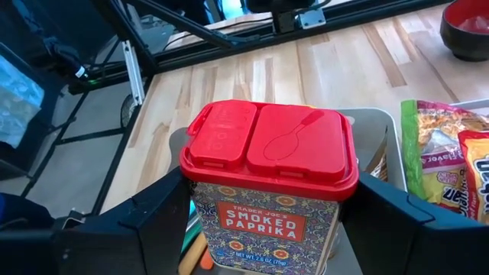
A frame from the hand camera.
How far forward of the tool tip is the snack bag near (x=433, y=121), along the tool axis in inches?
6.2 inches.

For alignment with the snack bag near (x=433, y=121), would you move the gripper left or right?
Right.

Is the smoked paprika tin near (x=269, y=157) positioned less than 0.6 inches from the arm's fingertips? Reply YES or NO.
NO.

